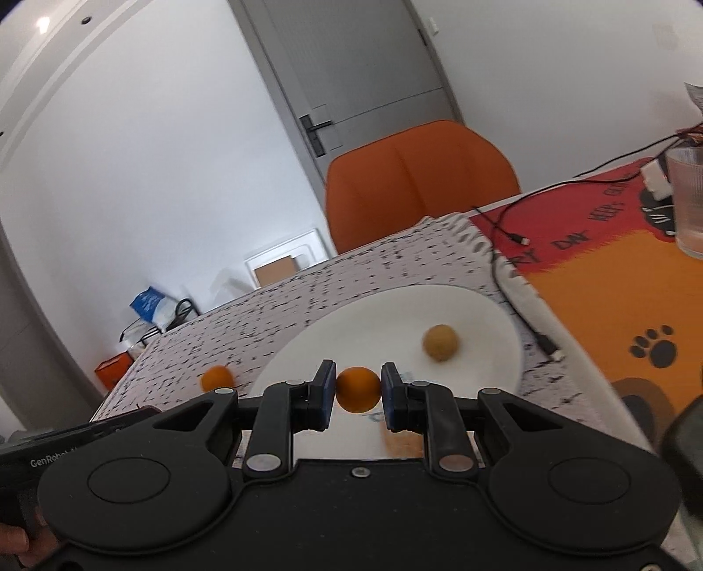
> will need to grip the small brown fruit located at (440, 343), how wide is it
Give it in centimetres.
2.7
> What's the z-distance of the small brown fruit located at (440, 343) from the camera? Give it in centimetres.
23.2
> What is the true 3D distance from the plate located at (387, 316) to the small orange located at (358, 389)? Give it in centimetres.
16.9
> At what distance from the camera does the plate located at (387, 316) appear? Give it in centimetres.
28.8
